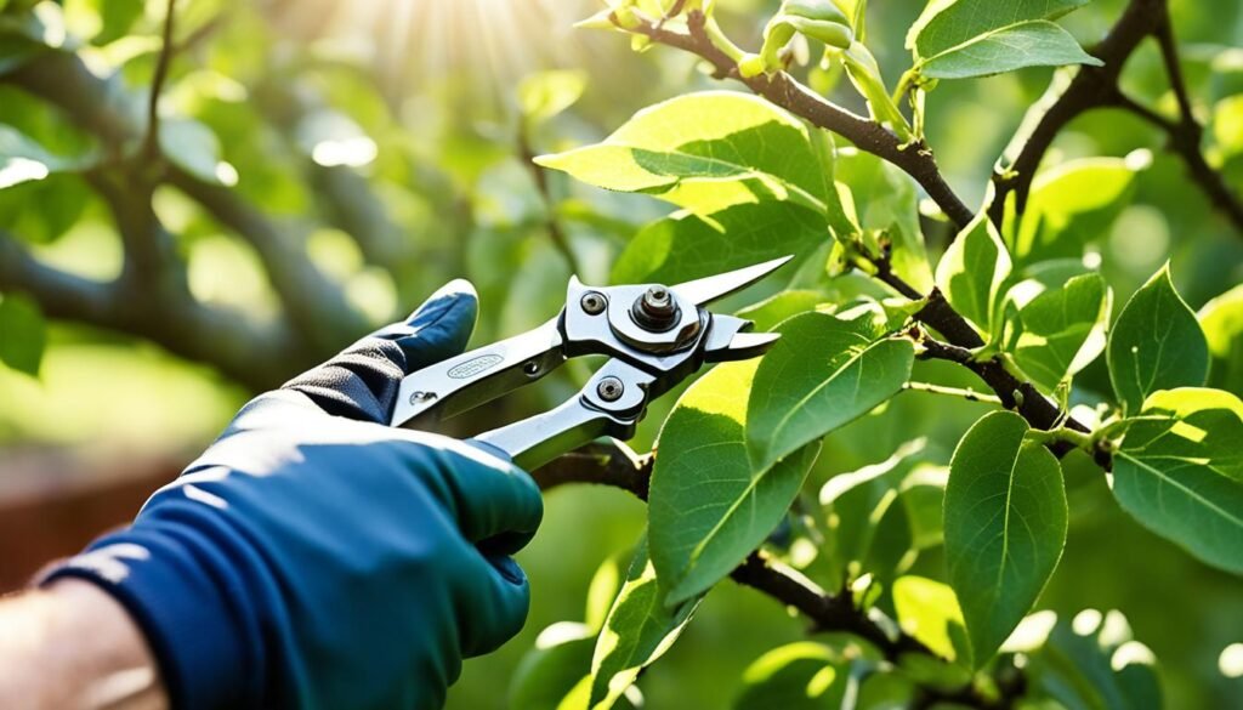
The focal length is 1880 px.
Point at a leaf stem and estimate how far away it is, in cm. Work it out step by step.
Pixel: (952, 392)
Opposite edges: (903, 385), (1000, 399)
Apparent size = √((1000 - 903)² + (399 - 385)²) = 98 px
Real size ≈ 2.5 cm
Distance = focal length · real size / apparent size = 1880 · 2.5 / 98 = 48.0 cm
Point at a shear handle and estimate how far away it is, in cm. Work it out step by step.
Pixel: (477, 375)
Opposite edges: (393, 413), (563, 339)
Apparent size = √((563 - 393)² + (413 - 339)²) = 185 px
Real size ≈ 5.5 cm
Distance = focal length · real size / apparent size = 1880 · 5.5 / 185 = 55.9 cm
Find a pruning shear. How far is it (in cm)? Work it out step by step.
Pixel: (616, 387)
Opposite edges: (392, 424), (787, 260)
Apparent size = √((787 - 392)² + (424 - 260)²) = 428 px
Real size ≈ 12.2 cm
Distance = focal length · real size / apparent size = 1880 · 12.2 / 428 = 53.6 cm
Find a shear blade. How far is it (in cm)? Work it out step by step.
Pixel: (726, 282)
Opposite edges: (679, 295), (793, 257)
Apparent size = √((793 - 679)² + (295 - 257)²) = 120 px
Real size ≈ 3.4 cm
Distance = focal length · real size / apparent size = 1880 · 3.4 / 120 = 53.3 cm
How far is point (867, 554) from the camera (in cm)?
57.6
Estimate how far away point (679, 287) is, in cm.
53.8
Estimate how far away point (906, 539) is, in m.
0.58
